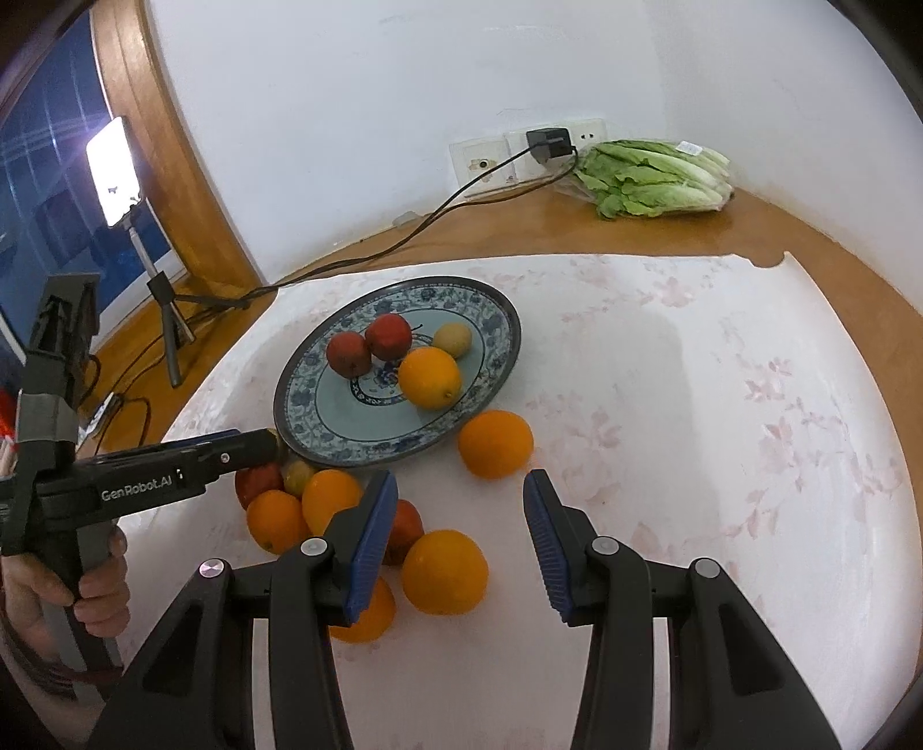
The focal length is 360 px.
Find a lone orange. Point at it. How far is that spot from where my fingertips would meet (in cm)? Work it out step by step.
Where the fingertips would meet: at (465, 486), depth ~ 12.9 cm
Lone orange: at (495, 443), depth ~ 15.4 cm
Ahead = object depth - fingertip depth = 15.4 - 12.9 = 2.5 cm
Right of the fingertips ~ 1.3 cm
Down from the fingertips ~ -1.2 cm
Total distance = sqrt(ahead**2 + right**2 + down**2) = sqrt(2.5**2 + 1.3**2 + (-1.2)**2) = 3.1 cm
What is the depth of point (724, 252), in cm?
25.8
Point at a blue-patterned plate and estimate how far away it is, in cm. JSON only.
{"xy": [341, 407], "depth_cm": 22.5}
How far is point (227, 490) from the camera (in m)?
0.203
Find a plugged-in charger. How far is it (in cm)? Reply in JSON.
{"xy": [548, 142], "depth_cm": 37.9}
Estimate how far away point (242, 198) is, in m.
0.377
